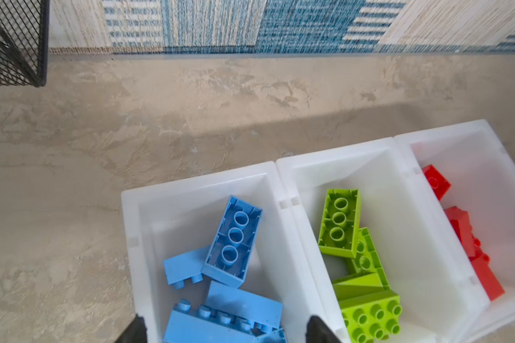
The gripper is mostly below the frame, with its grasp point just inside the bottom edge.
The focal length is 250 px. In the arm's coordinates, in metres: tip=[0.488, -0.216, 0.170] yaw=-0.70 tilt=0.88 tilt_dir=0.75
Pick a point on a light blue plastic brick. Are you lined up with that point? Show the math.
Light blue plastic brick: at (236, 302)
Where the gripper would land if lowered straight down: (203, 313)
Gap right in the image ≈ 0.027 m
Gap up in the image ≈ 0.006 m
Image right, in the arm's axes = (cos(yaw), sin(yaw)) = (cos(-0.70), sin(-0.70)) = (0.765, -0.644)
Image up, in the arm's axes = (-sin(yaw), cos(yaw)) = (0.644, 0.765)
Move = gap right * image right + gap up * image up = 0.027 * (0.765, -0.644) + 0.006 * (0.644, 0.765) = (0.025, -0.013) m
Goal = tip + move = (0.488, -0.216) + (0.025, -0.013) = (0.513, -0.229) m
Distance to move = sqrt(0.025^2 + (-0.013)^2) = 0.028 m
Lined up (within 0.02 m)? 0.028 >= 0.02, so no
